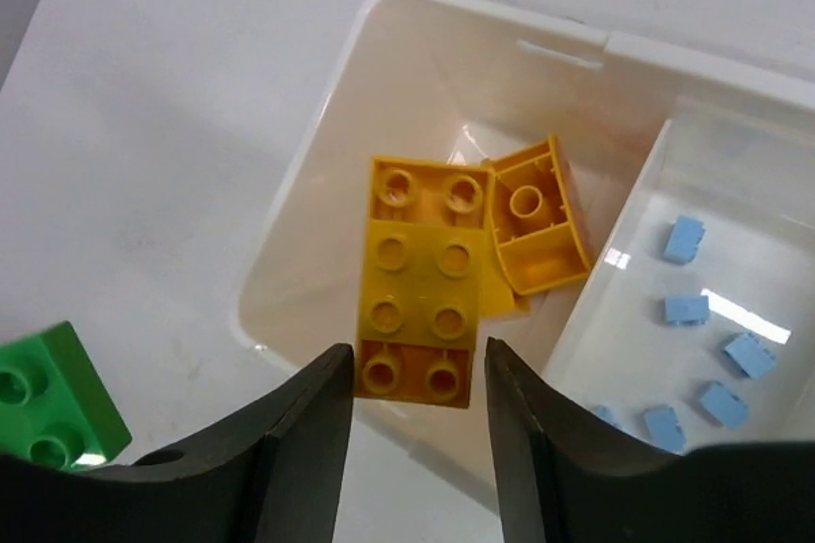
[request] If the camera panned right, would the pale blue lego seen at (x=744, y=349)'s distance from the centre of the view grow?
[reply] no
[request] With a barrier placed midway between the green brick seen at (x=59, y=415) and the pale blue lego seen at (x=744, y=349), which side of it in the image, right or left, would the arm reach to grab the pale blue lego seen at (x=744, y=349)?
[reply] right
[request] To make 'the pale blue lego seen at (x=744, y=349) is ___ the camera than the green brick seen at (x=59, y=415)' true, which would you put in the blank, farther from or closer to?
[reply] farther from
